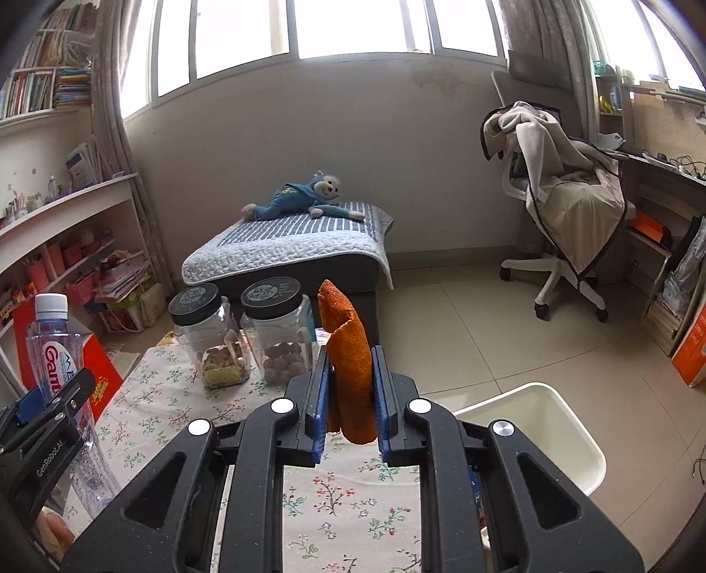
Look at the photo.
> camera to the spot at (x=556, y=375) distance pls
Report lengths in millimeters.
630
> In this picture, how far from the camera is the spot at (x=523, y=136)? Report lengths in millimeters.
650
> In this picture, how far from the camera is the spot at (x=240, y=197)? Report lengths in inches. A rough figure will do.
45
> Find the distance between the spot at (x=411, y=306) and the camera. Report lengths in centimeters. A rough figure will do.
104
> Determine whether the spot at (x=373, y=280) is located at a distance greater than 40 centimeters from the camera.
yes
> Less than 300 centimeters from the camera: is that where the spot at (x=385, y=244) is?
yes
